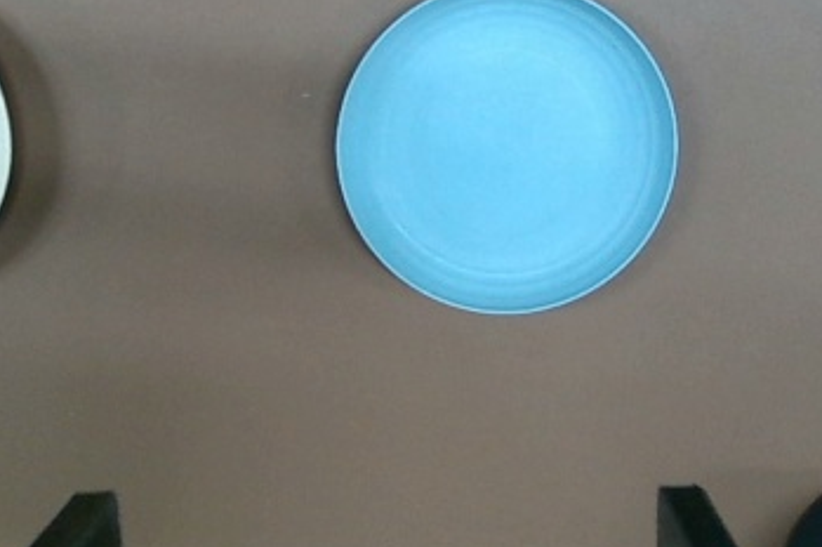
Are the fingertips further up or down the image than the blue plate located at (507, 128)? Down.
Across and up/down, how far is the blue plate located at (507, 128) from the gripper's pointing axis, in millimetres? Right by 47 mm / up by 39 mm.
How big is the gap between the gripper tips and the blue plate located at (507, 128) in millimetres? 400 mm.
